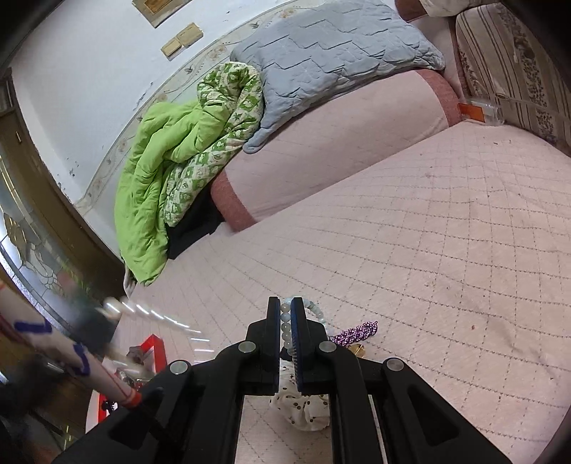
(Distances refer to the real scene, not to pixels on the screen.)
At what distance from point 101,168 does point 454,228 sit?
1.35 m

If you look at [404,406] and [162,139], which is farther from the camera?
[162,139]

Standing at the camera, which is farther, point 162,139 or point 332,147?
point 162,139

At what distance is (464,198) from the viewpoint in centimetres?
23.6

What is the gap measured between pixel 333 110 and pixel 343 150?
0.11m

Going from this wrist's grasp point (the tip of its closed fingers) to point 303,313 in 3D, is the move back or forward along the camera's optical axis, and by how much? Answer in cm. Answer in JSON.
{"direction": "back", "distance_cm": 2.4}

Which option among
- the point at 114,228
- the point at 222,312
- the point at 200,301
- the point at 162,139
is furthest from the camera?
the point at 114,228

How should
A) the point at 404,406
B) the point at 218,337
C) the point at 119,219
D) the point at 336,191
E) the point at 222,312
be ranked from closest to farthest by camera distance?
1. the point at 404,406
2. the point at 218,337
3. the point at 222,312
4. the point at 336,191
5. the point at 119,219

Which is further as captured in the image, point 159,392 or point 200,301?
point 200,301

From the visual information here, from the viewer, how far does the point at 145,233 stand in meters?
0.64

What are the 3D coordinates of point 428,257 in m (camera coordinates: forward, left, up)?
(0.222, -0.177, -0.014)

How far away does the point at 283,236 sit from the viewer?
0.44 metres

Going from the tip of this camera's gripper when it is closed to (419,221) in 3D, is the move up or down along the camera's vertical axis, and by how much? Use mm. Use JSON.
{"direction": "up", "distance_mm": 73}

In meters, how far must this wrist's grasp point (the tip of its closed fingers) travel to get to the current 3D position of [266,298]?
0.21

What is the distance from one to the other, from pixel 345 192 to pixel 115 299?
4.057 feet

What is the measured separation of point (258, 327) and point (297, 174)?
1.604 ft

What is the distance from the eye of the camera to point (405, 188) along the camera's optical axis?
13.22 inches

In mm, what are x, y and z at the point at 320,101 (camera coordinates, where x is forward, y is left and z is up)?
(464, -98, 367)

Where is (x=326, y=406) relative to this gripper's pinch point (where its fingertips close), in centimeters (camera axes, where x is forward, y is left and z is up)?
(1.5, -3.5, -9.6)

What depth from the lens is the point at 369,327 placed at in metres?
0.20

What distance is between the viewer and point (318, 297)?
28.1cm

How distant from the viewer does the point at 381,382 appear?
2.45 inches

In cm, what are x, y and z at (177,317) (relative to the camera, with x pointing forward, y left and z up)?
(43.2, 23.2, -15.9)

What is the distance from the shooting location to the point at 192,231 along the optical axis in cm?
68.4

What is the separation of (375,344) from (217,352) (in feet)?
0.75

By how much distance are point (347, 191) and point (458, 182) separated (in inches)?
9.19

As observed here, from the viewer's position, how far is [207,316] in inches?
14.89
